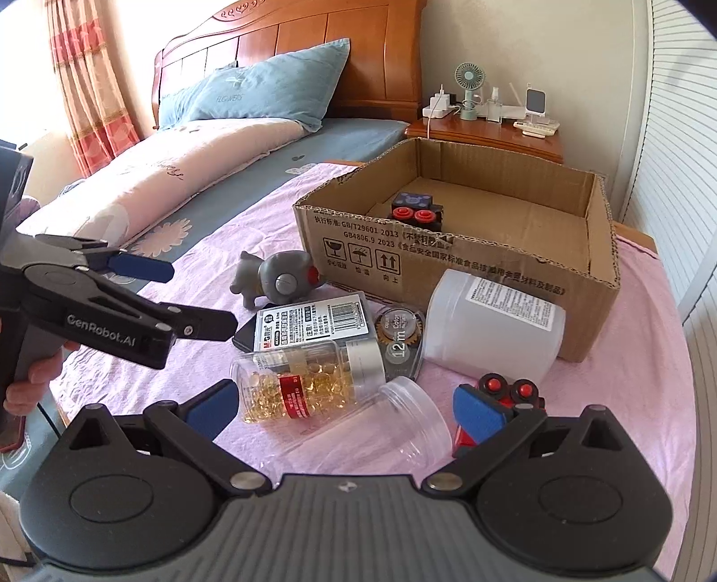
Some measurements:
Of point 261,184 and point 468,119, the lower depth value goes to point 261,184.
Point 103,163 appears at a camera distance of 78.9 in.
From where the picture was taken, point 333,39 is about 38.2 in away.
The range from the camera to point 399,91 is 38.8 in.
